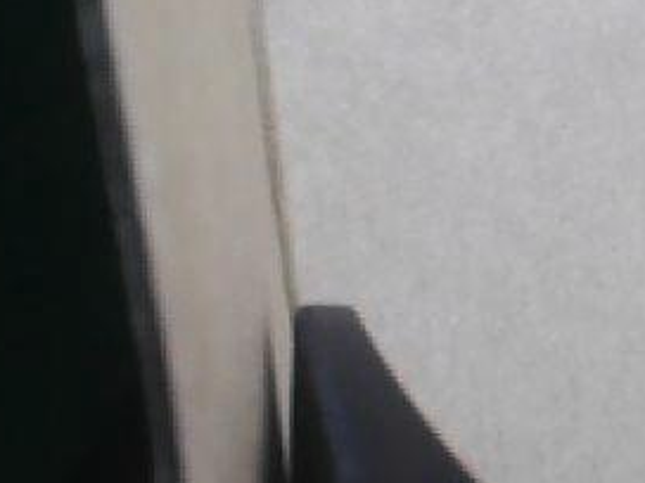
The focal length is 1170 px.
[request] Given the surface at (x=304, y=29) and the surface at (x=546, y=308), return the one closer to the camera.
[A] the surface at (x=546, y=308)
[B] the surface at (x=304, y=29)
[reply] B
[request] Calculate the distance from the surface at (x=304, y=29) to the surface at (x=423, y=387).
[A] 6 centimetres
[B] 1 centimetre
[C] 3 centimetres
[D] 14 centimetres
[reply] A
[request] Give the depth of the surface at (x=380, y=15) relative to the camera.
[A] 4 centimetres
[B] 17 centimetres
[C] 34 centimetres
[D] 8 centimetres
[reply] B
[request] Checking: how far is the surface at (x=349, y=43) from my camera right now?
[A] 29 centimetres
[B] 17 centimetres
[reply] B
